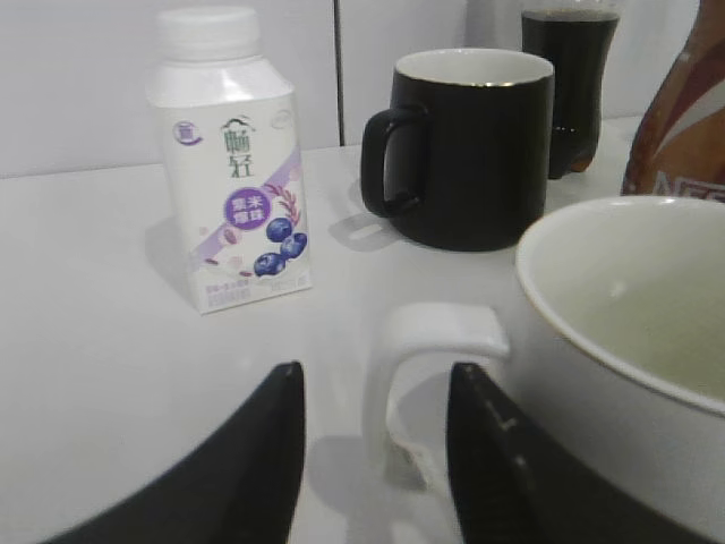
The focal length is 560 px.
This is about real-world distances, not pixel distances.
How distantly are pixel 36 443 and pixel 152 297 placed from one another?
84 mm

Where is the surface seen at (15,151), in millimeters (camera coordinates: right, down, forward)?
(-235, -69, 380)

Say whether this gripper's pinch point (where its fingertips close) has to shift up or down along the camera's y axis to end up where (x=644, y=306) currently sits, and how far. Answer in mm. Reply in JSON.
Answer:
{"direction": "up", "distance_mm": 20}

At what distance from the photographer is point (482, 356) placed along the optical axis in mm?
123

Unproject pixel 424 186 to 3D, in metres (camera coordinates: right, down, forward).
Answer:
(0.031, -0.034, 0.280)

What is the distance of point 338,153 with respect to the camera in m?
0.42

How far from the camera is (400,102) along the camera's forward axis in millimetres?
277

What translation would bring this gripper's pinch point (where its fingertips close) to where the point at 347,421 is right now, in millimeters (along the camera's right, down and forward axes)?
(-8, 22, 72)

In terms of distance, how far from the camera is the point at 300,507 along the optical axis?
6.43 inches

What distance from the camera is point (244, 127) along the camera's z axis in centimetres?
21.4

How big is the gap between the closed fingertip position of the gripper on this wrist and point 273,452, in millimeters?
36

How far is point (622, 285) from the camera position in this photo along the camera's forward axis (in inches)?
6.06

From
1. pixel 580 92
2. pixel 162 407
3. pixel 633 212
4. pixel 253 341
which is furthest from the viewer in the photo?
pixel 580 92

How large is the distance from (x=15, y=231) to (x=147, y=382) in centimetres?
16.7

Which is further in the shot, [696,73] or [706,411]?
[696,73]

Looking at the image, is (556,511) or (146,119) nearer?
(556,511)

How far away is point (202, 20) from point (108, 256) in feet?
0.47

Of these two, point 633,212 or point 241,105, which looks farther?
point 241,105

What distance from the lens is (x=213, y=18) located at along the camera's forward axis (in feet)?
0.67

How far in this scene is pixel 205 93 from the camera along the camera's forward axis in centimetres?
20.6

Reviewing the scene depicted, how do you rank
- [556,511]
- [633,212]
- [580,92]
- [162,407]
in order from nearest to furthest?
[556,511]
[633,212]
[162,407]
[580,92]

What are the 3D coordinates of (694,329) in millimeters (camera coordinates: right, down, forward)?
(90, 21, 153)

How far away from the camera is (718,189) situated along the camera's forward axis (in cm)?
20.5

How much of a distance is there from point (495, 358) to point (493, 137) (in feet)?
0.54

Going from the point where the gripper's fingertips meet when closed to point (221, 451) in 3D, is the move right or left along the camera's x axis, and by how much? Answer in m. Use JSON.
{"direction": "left", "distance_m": 0.023}

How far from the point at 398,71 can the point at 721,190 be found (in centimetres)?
15.0

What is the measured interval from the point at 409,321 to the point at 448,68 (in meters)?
0.23
